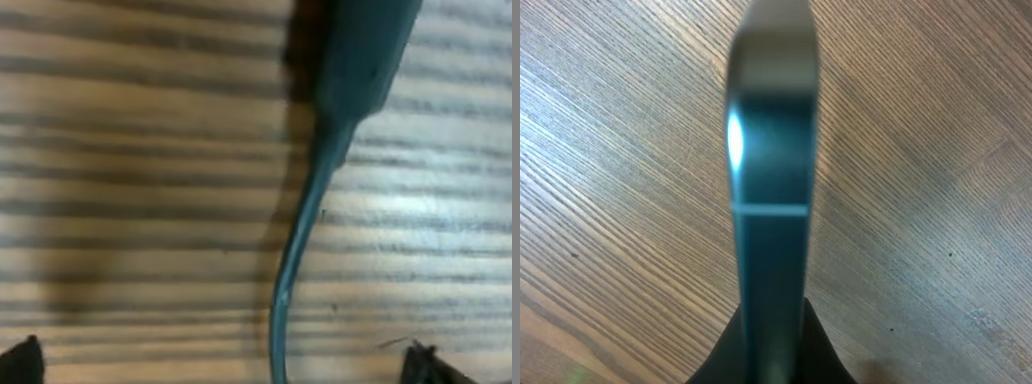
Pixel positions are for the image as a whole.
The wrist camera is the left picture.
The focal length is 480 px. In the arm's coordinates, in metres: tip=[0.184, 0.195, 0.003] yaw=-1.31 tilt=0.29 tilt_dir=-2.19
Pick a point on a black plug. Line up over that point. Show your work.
Black plug: at (375, 14)
Spot straight below the gripper: (208, 304)
Error right in the image ≈ 0.023 m
Error up in the image ≈ 0.064 m
Image right, in the arm's axes = (cos(yaw), sin(yaw)) = (cos(-1.31), sin(-1.31)) = (0.258, -0.966)
Image up, in the arm's axes = (-sin(yaw), cos(yaw)) = (0.966, 0.258)
Move = error right × image right + error up × image up = 0.023 × (0.258, -0.966) + 0.064 × (0.966, 0.258) = (0.068, -0.006) m
Target = tip + move = (0.184, 0.195) + (0.068, -0.006) = (0.252, 0.189) m
Distance to move = √(0.068² + (-0.006)²) = 0.068 m
Lined up before moving (within 0.02 m)? 0.068 ≥ 0.02, so no
